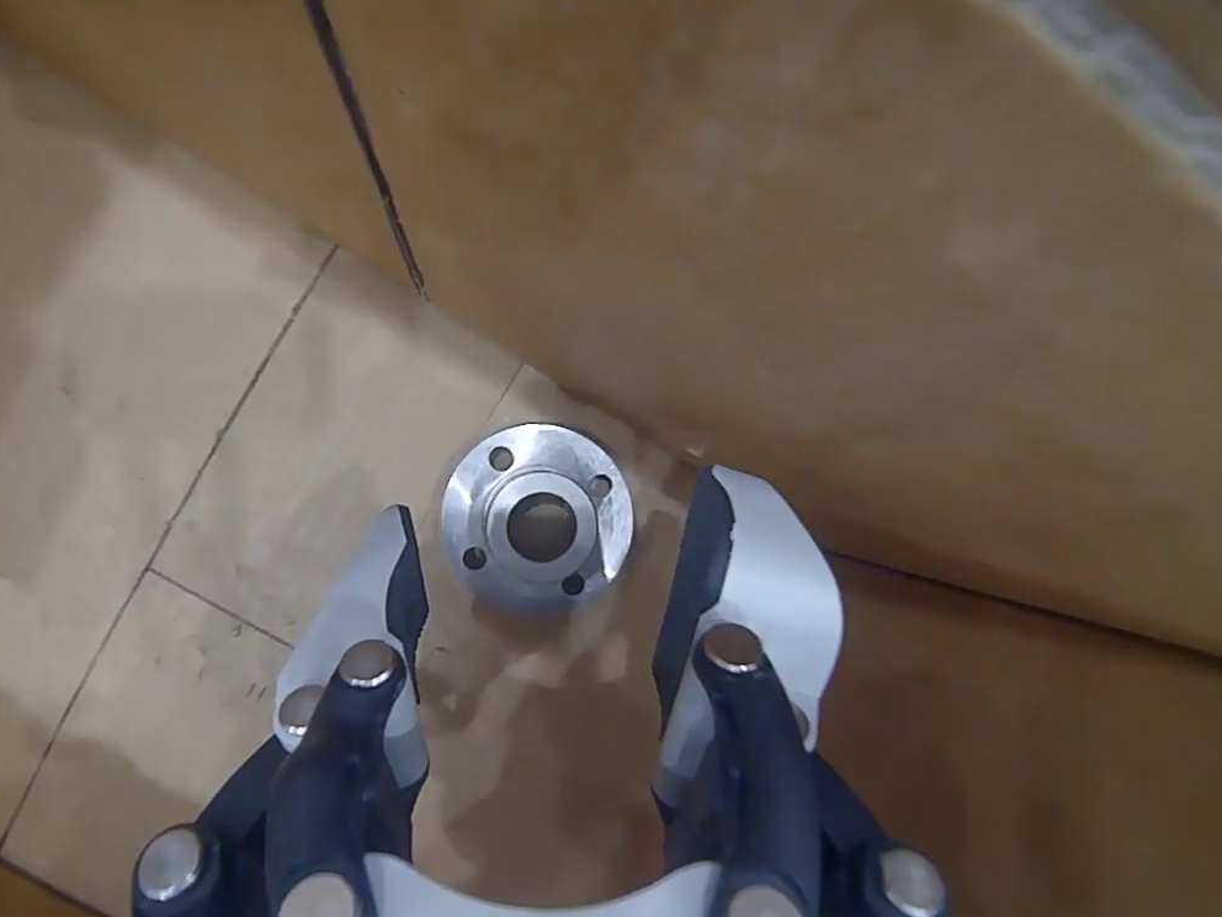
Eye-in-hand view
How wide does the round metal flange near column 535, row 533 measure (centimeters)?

5.4

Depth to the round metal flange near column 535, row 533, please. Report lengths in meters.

0.167

